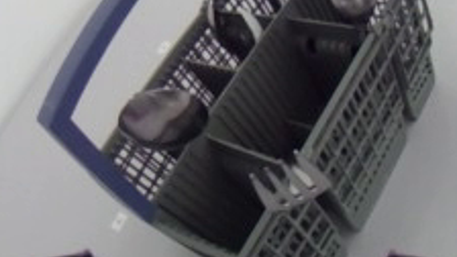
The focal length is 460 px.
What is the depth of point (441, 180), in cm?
31.0
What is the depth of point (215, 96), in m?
0.349
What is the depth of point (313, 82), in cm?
34.3
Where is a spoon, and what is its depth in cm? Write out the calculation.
Position in the image: (166, 115)
Endpoints: (119, 119), (207, 119)
Size in pixels = 207 − 119 = 88 px
Physical size ≈ 4.7 cm
Distance = focal length × physical size ÷ size in pixels = 460 × 4.7 ÷ 88 = 24.6 cm
